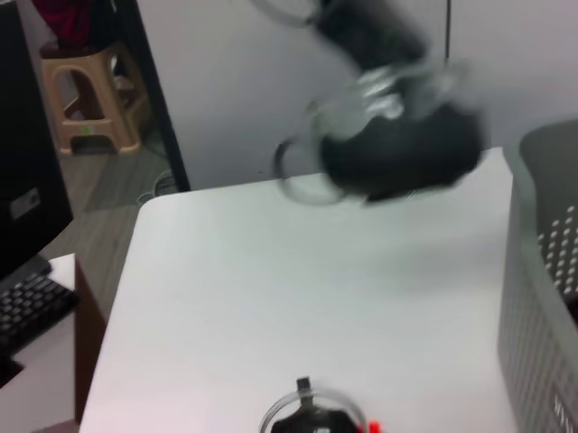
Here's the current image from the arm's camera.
Pixel (260, 110) lies at roughly 773 millimetres from the camera.
The depth of pixel (545, 166) is 383 millimetres.
The camera depth at pixel (387, 356) is 463 millimetres.
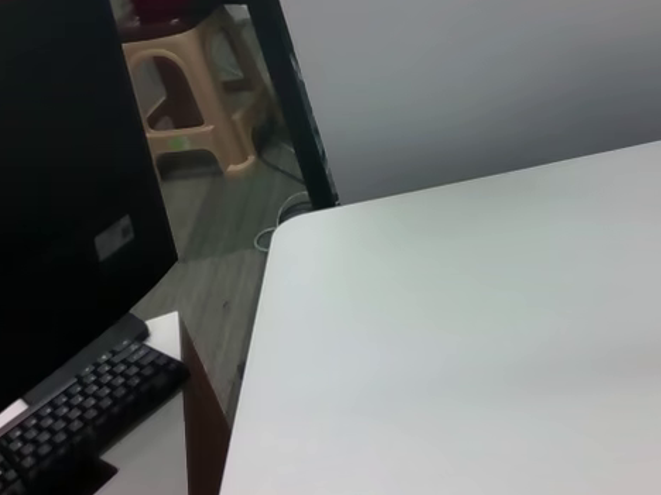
Pixel (40, 47) lies at roughly 751 millimetres from the camera.
The depth of pixel (112, 226) is 884 millimetres.
The camera depth at pixel (154, 179) is 917 millimetres.
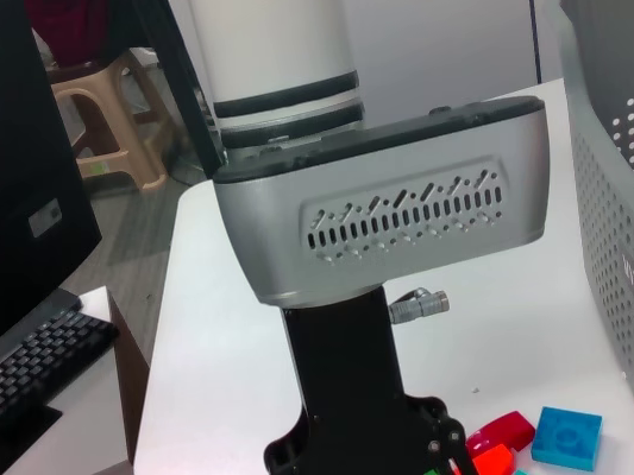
Pixel (56, 247) lies at roughly 903 millimetres from the camera.
The depth of pixel (100, 71) is 2362 millimetres.
The camera depth at pixel (588, 403) is 412 millimetres.
